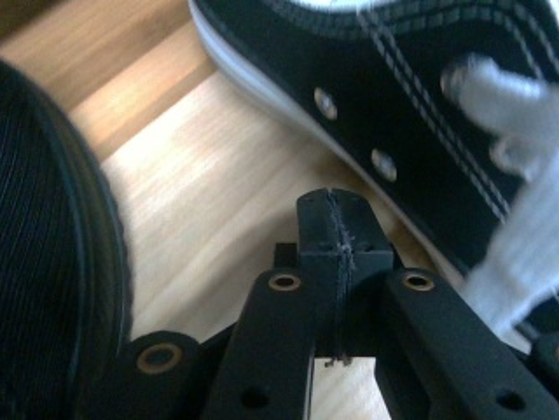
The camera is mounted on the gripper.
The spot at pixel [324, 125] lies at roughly 108 millimeters from the camera.
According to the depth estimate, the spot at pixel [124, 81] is 159 millimeters from the camera.
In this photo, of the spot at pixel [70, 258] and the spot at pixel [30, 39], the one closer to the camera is the spot at pixel [70, 258].
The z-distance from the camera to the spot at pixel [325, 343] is 85 millimeters.
